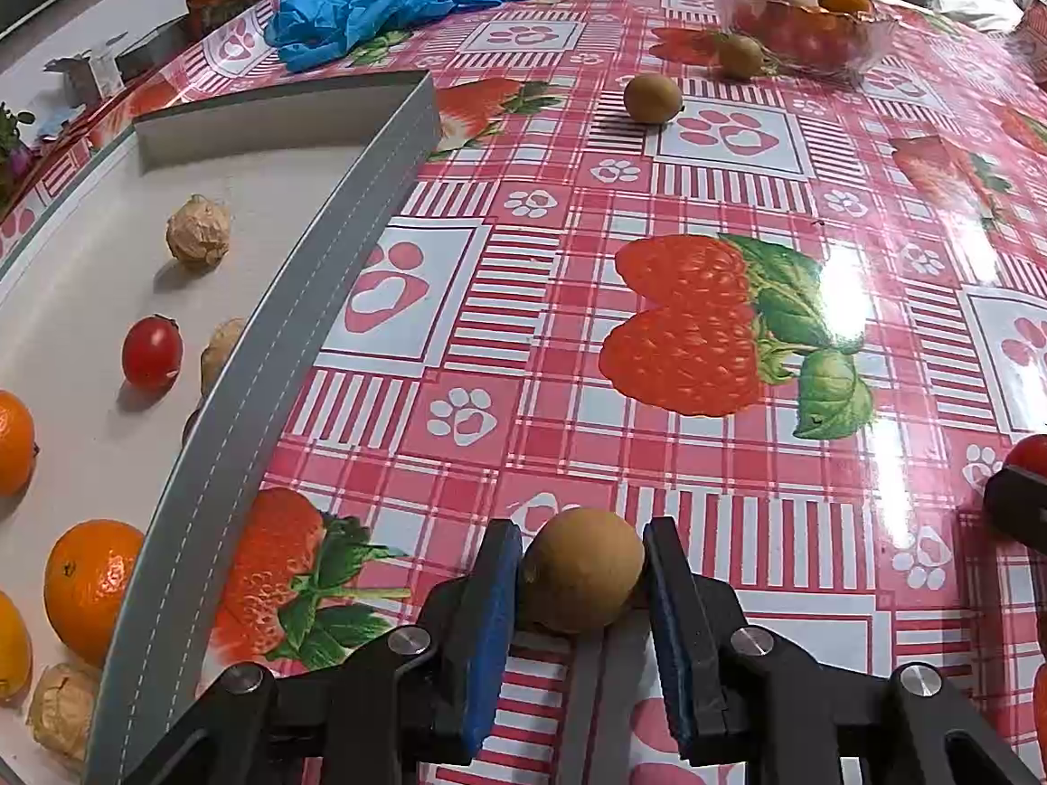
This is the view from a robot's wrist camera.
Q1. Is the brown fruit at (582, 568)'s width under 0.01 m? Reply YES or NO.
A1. NO.

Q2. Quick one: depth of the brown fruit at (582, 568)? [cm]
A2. Roughly 10.5 cm.

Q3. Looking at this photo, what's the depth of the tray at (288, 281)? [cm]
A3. Roughly 14.0 cm.

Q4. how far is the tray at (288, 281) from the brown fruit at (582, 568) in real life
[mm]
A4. Roughly 111 mm.

